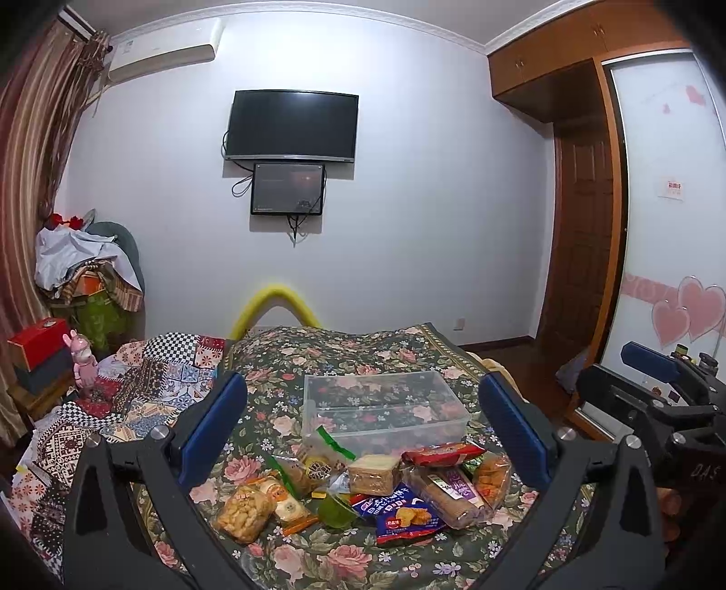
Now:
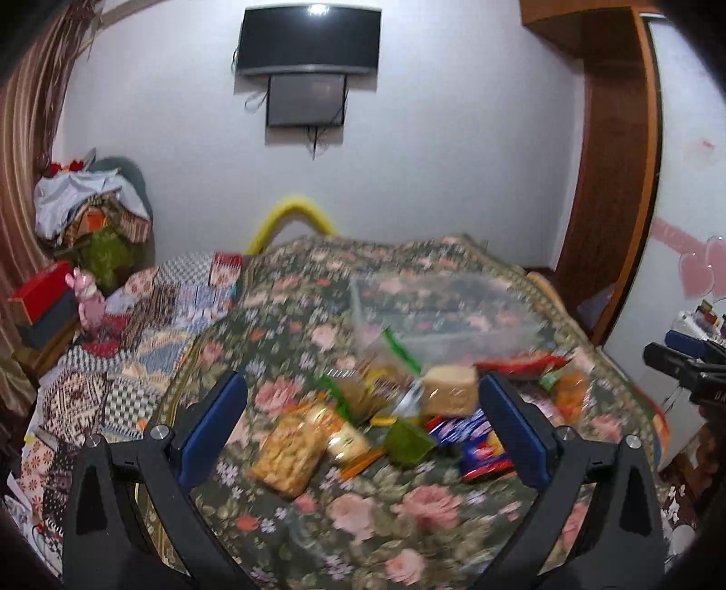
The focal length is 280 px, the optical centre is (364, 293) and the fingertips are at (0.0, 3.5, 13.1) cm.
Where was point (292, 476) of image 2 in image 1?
[245, 527]
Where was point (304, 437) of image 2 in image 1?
[255, 501]
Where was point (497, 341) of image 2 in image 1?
[435, 431]
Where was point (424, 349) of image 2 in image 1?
[366, 439]
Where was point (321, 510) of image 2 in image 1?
[266, 555]
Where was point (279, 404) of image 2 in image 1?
[243, 476]
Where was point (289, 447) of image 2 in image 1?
[244, 507]
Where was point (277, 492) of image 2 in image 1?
[234, 538]
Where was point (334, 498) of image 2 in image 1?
[275, 546]
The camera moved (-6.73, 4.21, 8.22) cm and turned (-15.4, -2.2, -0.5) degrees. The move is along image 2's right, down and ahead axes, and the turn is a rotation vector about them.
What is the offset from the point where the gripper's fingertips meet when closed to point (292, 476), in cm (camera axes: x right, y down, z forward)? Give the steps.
Same point in image 1: (245, 527)
Lens distortion: too large to triangulate
Depth: about 20.0 cm
Right of the camera: about -6.2 cm
Down from the camera: about 15.9 cm
Offset = (right, down, depth) - fingertips = (-6.2, 15.9, 20.0) - (0.0, 3.5, 13.1) = (-6.2, 12.4, 6.9) cm
Is that point where the fingertips would close? no
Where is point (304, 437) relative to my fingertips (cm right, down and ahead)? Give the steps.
Same point in image 1: (255, 501)
Lens distortion: too large to triangulate
Depth: about 22.7 cm
Right of the camera: about -5.4 cm
Down from the camera: about 13.1 cm
Offset = (right, down, depth) - fingertips = (-5.4, 13.1, 22.7) - (0.0, 3.5, 13.1) = (-5.4, 9.6, 9.6) cm
Is that point where the fingertips would close? no
